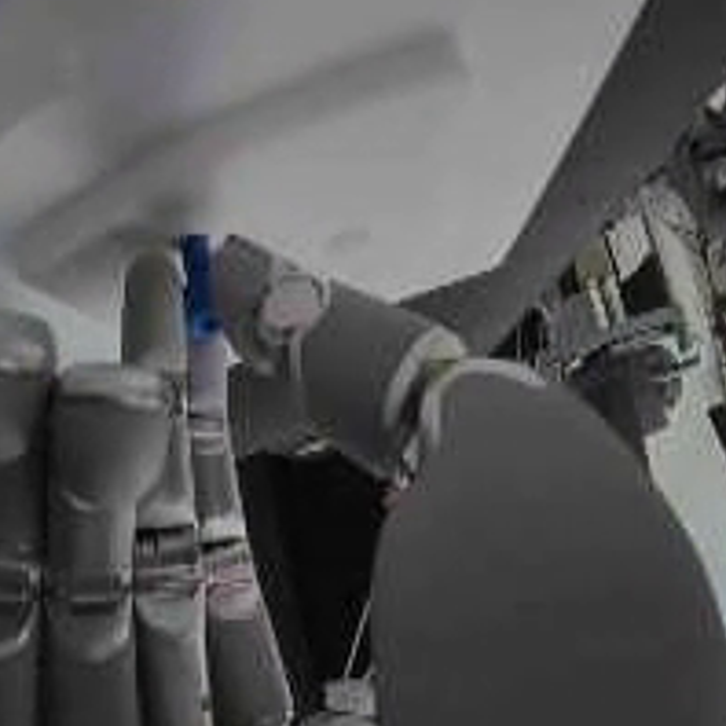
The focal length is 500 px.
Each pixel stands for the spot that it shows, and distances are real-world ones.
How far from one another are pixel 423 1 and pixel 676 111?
129 mm

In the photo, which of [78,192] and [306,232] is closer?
[78,192]

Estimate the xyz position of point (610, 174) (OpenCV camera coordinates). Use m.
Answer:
(0.106, -0.066, 0.195)

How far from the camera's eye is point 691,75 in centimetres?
13.8

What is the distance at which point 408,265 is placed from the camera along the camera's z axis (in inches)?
8.42

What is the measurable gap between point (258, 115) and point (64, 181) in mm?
43

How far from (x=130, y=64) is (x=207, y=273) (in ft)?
0.157

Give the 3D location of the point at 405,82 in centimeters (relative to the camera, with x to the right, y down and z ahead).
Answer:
(1.0, -5.0, 10.6)

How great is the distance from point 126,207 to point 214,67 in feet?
0.115

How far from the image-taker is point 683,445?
9.166 ft

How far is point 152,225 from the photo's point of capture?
11.2 cm

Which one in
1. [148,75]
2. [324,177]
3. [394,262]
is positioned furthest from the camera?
[394,262]

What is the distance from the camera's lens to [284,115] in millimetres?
99

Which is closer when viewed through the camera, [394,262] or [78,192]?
[78,192]

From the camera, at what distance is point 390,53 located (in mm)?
97

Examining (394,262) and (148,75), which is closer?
(148,75)

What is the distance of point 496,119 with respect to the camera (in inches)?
5.24

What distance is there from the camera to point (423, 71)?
105 millimetres

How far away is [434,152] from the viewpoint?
137mm

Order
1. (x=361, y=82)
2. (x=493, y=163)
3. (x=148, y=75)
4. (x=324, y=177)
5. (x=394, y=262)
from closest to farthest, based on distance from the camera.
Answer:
(x=148, y=75), (x=361, y=82), (x=324, y=177), (x=493, y=163), (x=394, y=262)

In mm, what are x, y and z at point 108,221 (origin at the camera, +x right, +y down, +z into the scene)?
(-57, -27, 102)

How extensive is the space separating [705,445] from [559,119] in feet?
11.224

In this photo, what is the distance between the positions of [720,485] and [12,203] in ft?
11.927
